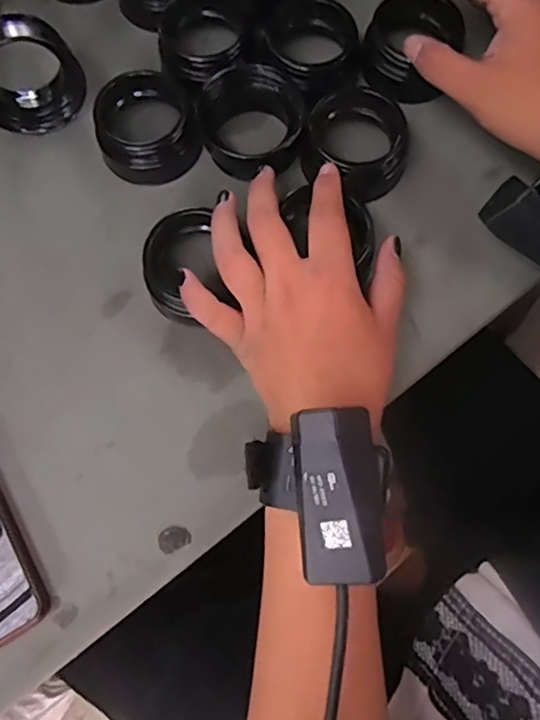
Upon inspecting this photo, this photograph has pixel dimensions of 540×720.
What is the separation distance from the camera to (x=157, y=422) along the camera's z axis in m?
0.321

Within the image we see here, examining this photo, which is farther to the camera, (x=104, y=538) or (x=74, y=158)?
(x=74, y=158)

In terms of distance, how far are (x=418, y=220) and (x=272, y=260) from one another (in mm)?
113

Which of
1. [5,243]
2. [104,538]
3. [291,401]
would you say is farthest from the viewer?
[5,243]

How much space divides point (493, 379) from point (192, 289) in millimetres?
332

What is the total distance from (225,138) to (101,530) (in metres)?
0.247

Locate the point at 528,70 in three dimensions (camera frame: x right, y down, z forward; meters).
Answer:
(0.134, -0.150, 0.289)

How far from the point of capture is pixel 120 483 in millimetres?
314

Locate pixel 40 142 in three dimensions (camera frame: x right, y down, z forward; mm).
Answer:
(-146, -139, 360)

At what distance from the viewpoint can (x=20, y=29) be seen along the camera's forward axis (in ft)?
1.091

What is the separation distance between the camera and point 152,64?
15.07 inches

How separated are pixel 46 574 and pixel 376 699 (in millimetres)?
174

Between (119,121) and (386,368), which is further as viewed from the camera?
(119,121)

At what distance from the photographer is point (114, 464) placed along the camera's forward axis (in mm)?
316

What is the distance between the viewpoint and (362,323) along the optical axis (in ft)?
0.930

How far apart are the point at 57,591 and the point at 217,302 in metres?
0.169

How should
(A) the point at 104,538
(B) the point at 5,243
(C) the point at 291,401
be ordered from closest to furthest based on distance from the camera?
(C) the point at 291,401 → (A) the point at 104,538 → (B) the point at 5,243

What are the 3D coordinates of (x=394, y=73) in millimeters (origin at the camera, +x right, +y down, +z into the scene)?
(79, -183, 357)

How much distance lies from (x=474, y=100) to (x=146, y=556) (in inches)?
11.84

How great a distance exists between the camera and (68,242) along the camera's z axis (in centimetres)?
35.2

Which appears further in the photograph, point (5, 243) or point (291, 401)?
point (5, 243)

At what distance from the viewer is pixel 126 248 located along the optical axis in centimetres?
35.2

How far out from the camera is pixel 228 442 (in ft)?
1.027
